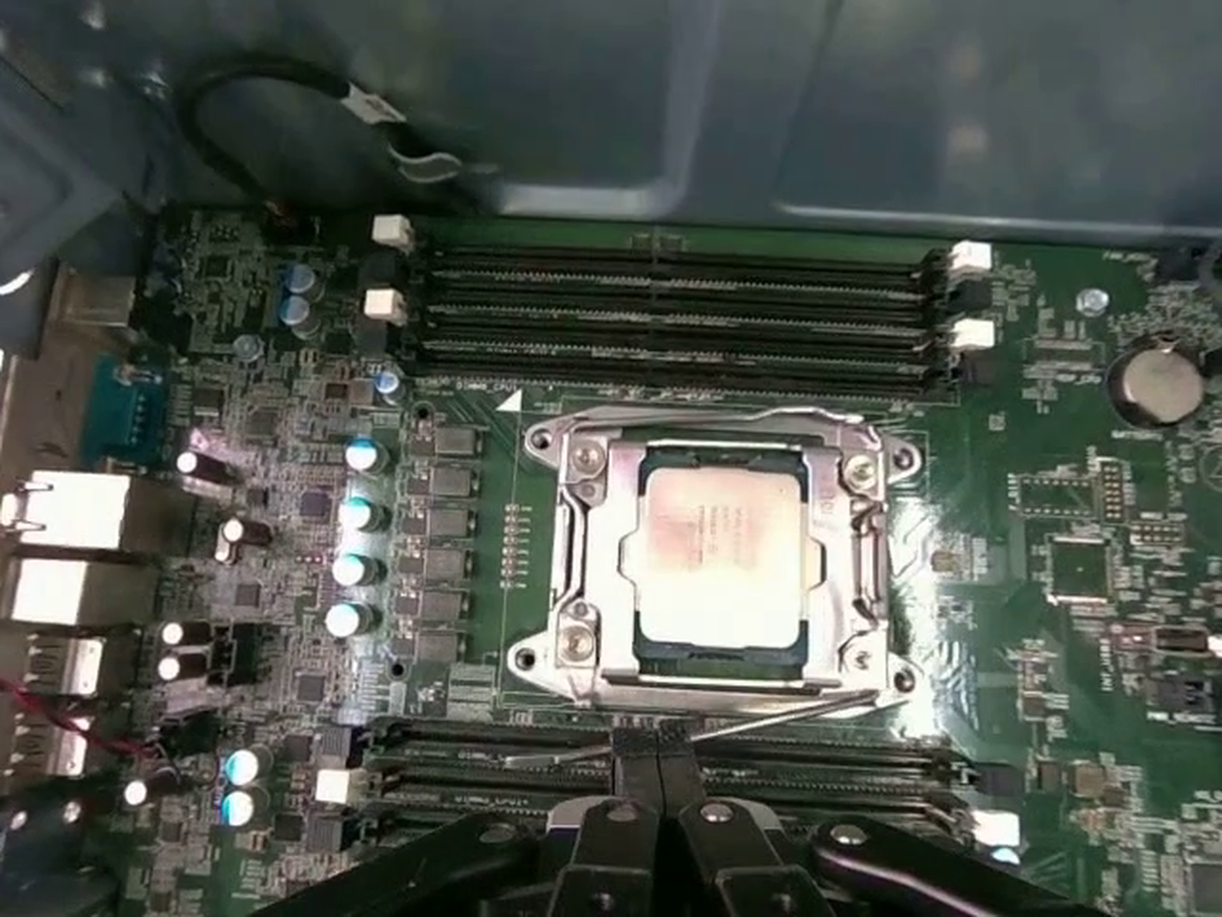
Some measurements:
What width must the gripper clear to close on the coin battery in centimetres? Leave out the unit.
2.3

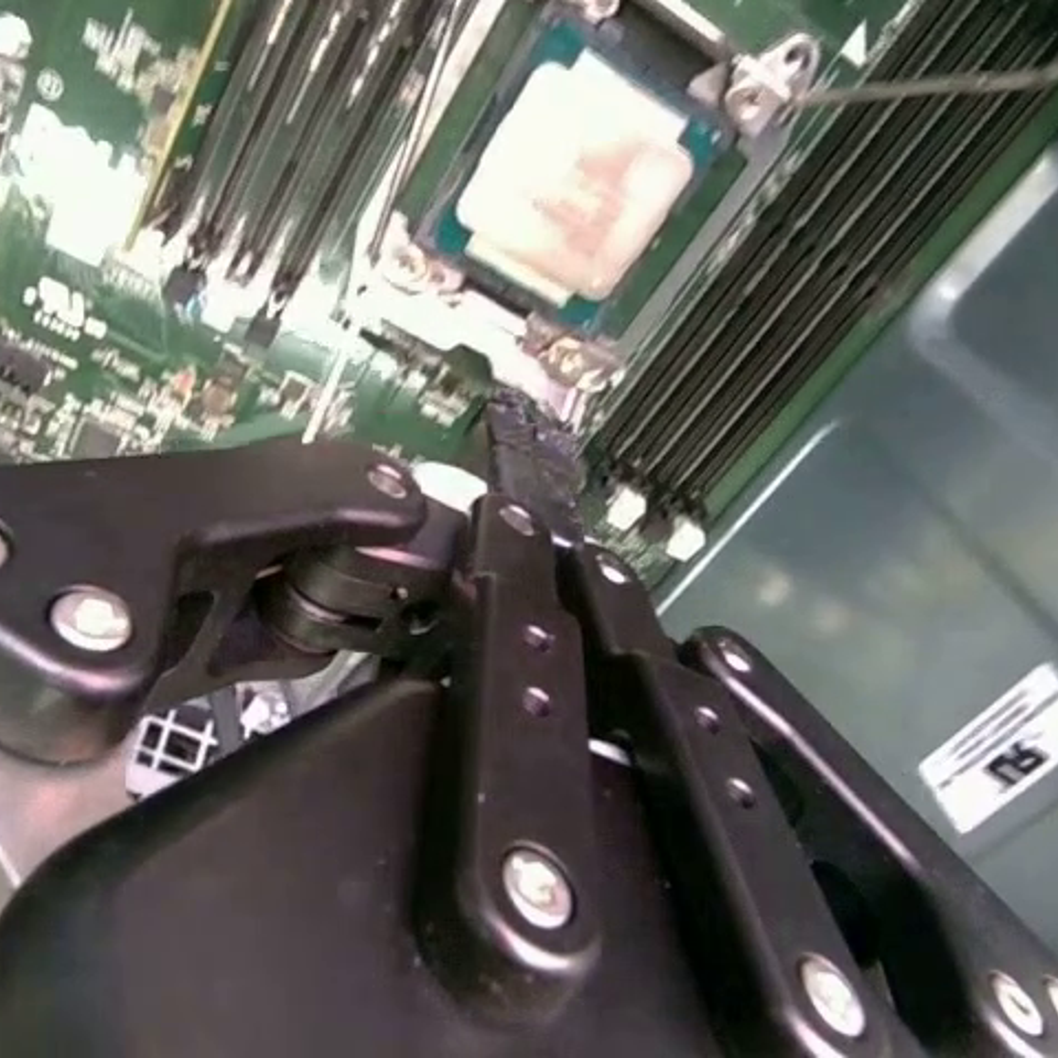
What width must the gripper clear to close on the cpu in centimetres? Leave out the unit.
4.3

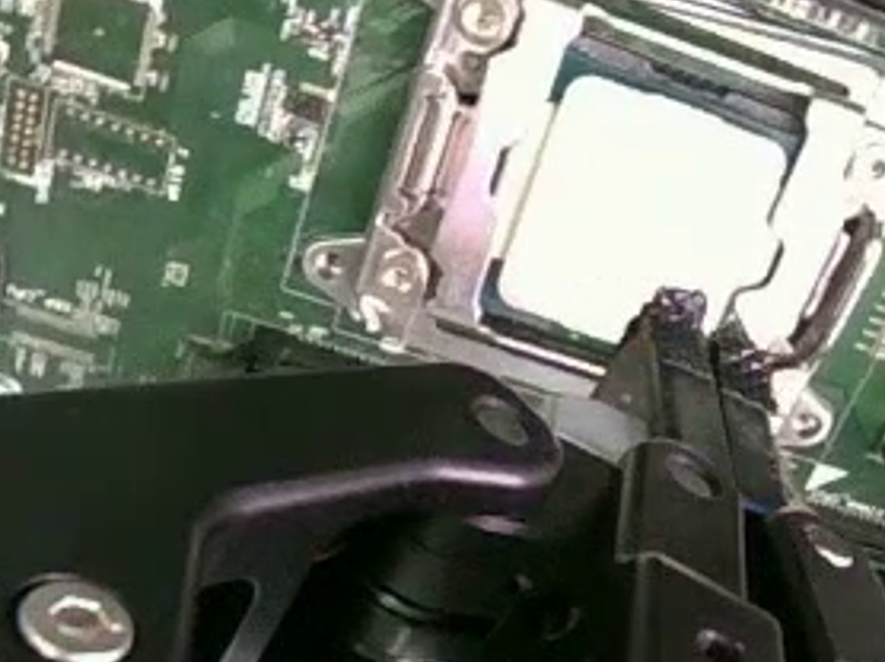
What width must the gripper clear to close on the dull-silver square cpu in centimetres? Leave out the unit.
4.3

